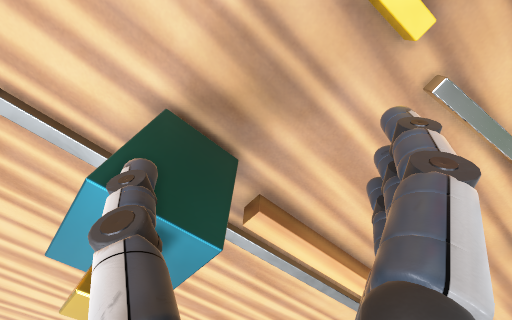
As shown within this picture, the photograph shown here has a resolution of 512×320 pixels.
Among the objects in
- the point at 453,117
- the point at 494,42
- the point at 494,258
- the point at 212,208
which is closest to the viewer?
the point at 212,208

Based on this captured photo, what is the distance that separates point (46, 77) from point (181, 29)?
0.525 feet

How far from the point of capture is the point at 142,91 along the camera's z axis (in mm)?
240

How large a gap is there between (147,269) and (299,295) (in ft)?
1.54

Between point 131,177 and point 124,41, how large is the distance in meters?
0.17

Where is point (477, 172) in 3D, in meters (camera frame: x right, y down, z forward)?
(0.063, 0.004, 0.063)

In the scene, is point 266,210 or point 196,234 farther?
point 266,210

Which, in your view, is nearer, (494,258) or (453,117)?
(453,117)

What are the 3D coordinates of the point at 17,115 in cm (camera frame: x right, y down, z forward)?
(-26.6, -5.0, 24.5)

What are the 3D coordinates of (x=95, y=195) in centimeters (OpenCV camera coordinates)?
(-9.8, 2.2, 13.4)

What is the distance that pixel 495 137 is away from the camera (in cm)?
24.0

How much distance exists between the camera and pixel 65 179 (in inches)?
12.12

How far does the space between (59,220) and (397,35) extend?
0.52m

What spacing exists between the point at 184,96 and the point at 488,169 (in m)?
0.39

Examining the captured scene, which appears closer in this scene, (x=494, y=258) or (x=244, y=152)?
(x=244, y=152)

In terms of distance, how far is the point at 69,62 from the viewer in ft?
0.74

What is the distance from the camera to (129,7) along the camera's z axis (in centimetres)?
20.0

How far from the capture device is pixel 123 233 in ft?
0.27

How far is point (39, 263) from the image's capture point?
417mm

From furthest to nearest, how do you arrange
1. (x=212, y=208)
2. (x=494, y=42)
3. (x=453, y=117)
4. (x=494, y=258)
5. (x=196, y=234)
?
(x=494, y=258), (x=453, y=117), (x=494, y=42), (x=212, y=208), (x=196, y=234)

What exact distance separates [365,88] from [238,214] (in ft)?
0.78

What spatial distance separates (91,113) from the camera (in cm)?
25.5

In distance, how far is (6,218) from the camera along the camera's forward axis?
1.160ft
